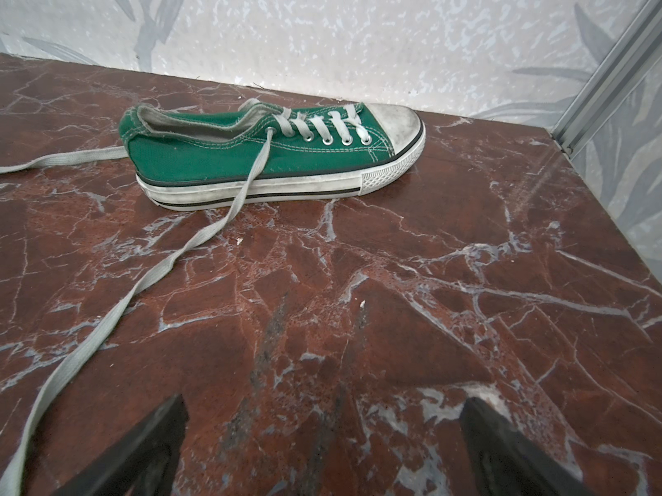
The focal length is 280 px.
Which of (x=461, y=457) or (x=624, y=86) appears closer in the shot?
(x=461, y=457)

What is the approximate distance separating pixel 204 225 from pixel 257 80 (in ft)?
0.885

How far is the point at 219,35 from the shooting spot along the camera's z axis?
1.185 ft

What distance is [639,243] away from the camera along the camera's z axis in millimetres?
331

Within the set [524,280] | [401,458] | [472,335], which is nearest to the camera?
[401,458]

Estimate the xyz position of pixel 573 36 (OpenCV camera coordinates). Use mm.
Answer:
(291, -238, 351)

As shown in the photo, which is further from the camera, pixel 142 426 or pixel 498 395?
pixel 498 395

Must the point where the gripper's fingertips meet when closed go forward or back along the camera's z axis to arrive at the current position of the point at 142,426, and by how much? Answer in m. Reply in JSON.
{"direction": "back", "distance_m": 0.018}

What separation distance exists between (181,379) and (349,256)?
5.26 inches

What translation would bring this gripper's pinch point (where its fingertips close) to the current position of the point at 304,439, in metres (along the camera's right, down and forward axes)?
(-0.009, 0.041, 0.050)

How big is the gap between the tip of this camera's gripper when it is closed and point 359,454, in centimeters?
7.1

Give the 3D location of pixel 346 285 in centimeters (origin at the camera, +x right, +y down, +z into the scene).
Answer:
(1.0, 2.5, 20.2)

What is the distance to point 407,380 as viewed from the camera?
6.61 inches

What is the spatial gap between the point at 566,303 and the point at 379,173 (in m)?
0.171

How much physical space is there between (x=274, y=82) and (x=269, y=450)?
40.9 centimetres

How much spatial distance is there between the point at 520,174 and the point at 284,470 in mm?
338

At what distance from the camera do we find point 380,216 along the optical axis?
0.250 metres

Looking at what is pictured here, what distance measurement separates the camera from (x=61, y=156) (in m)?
0.239

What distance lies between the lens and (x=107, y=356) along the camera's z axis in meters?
0.154

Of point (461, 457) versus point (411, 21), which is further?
point (411, 21)

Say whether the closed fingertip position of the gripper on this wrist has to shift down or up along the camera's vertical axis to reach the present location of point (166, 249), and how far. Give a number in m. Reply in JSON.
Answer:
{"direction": "up", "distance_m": 0.050}

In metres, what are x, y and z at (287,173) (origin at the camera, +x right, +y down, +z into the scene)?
(-0.036, -0.057, 0.229)

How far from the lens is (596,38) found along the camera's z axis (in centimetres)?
35.1

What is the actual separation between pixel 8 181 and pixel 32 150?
0.134 ft

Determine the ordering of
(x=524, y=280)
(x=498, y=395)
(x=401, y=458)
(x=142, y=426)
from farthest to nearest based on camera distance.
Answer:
1. (x=524, y=280)
2. (x=498, y=395)
3. (x=401, y=458)
4. (x=142, y=426)

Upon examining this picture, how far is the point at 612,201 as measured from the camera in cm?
36.2

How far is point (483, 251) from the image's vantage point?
23.8cm
